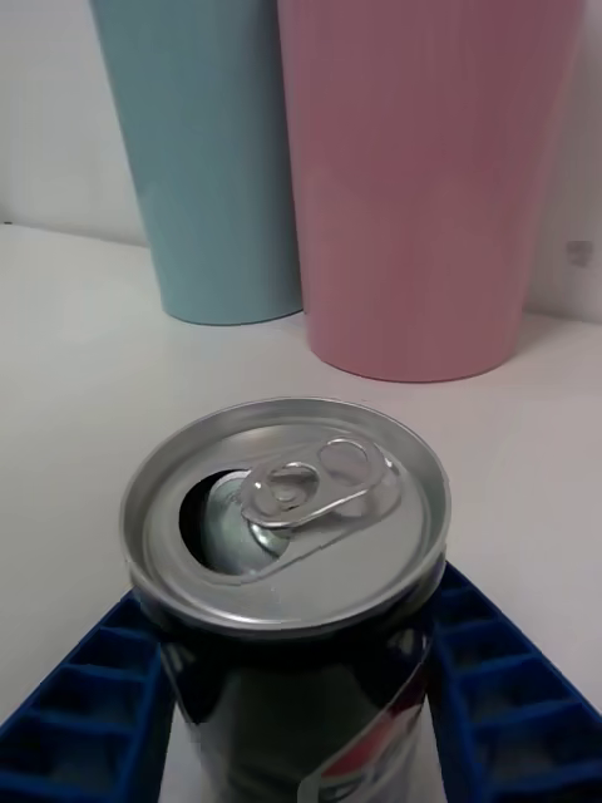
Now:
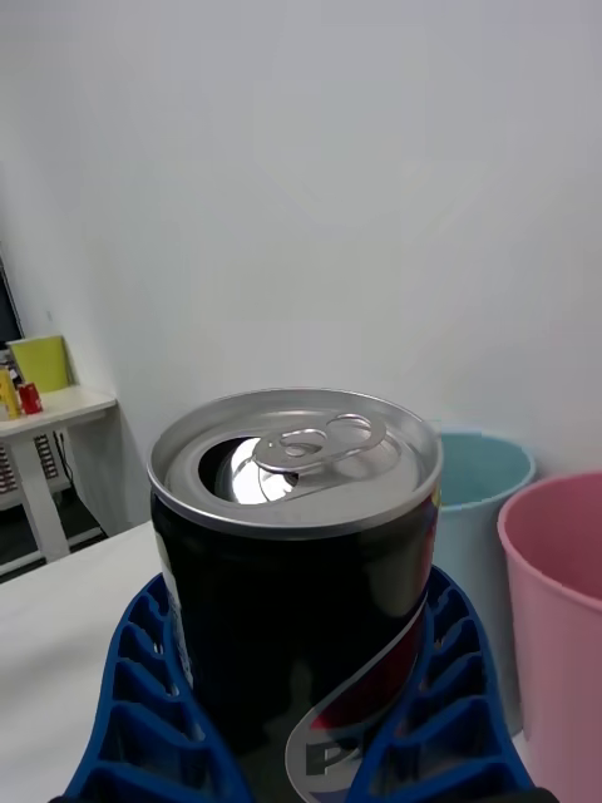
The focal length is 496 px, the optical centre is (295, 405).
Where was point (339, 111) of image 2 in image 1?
out of view
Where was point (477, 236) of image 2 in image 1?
out of view
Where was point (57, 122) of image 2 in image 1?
out of view
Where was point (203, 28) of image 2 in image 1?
out of view
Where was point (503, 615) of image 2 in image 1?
[282, 147]
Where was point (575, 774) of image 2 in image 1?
[335, 219]
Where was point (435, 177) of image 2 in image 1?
out of view
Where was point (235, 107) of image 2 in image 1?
out of view
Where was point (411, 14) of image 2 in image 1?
out of view
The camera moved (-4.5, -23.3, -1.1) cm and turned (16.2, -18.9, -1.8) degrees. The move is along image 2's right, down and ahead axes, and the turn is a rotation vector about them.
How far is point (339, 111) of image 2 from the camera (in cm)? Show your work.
In image 1: out of view, so can't triangulate
Estimated depth ≈ 50.7 cm
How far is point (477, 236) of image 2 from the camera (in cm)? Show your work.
In image 1: out of view, so can't triangulate
Estimated depth ≈ 41.8 cm
